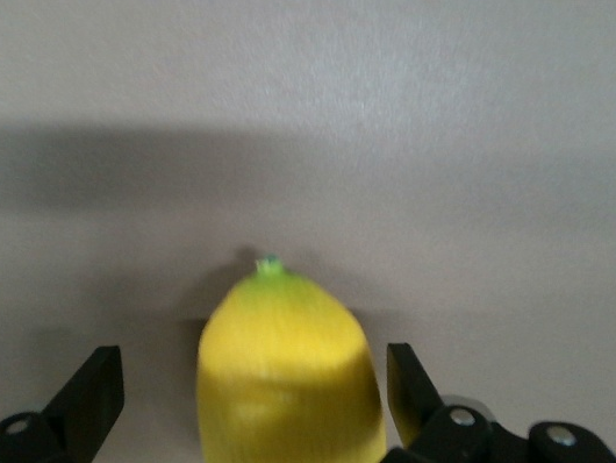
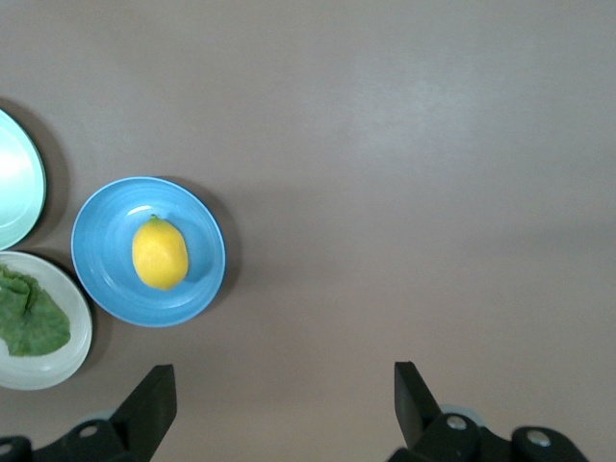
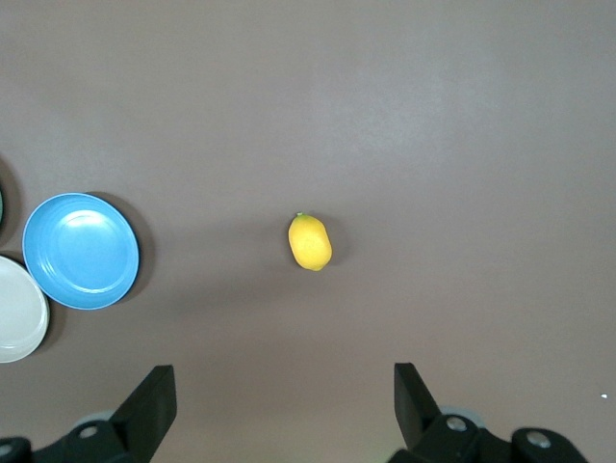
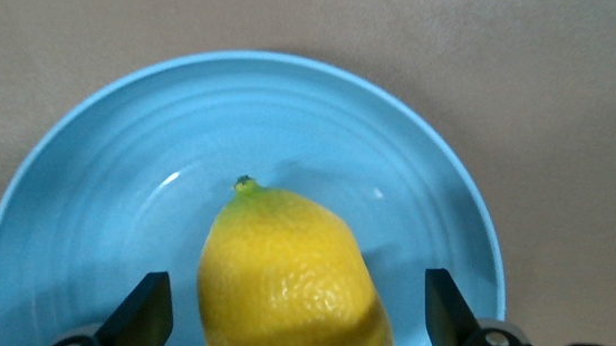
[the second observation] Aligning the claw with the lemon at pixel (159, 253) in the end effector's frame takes 15.7 cm to the left and 0.6 cm up.
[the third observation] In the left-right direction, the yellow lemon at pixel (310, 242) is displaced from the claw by 1.4 cm to the right.
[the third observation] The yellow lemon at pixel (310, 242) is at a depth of 54.3 cm.
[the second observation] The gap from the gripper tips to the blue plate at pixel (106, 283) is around 40.2 cm.
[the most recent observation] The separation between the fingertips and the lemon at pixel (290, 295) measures 4.6 cm.
